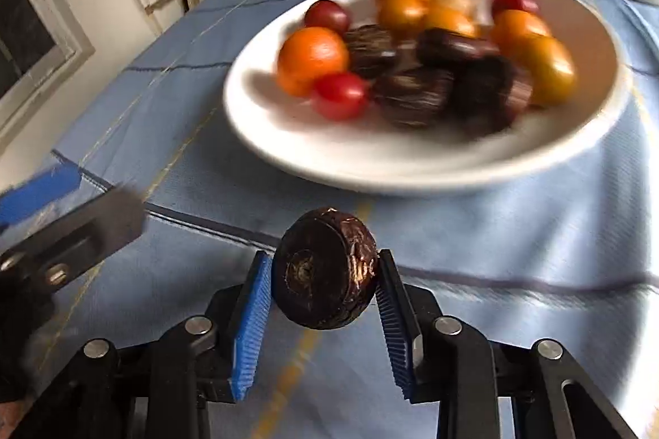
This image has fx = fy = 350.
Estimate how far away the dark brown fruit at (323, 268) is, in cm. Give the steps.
Actual size ≈ 4.1 cm
Edge pixels: (319, 328), (328, 208)
Size in pixels = √((328 − 319)² + (328 − 208)²) = 120 px
Distance = focal length × actual size / size in pixels = 350 × 4.1 / 120 = 12.0 cm
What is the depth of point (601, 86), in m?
0.13
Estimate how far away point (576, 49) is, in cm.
17.2
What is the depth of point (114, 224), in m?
0.09
